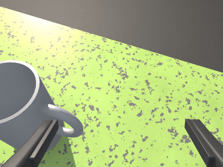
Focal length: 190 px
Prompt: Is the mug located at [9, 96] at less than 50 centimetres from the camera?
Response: Yes

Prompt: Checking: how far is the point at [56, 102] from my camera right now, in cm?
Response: 28.2 centimetres

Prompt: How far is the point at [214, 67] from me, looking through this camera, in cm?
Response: 133.4 centimetres

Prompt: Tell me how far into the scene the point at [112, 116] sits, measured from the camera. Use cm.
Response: 27.0 centimetres

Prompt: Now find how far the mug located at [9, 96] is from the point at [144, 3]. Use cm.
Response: 174.1 centimetres

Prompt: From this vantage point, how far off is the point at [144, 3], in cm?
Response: 172.7 centimetres

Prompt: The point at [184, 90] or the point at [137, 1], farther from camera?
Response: The point at [137, 1]

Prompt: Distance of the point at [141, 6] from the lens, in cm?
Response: 170.0 centimetres

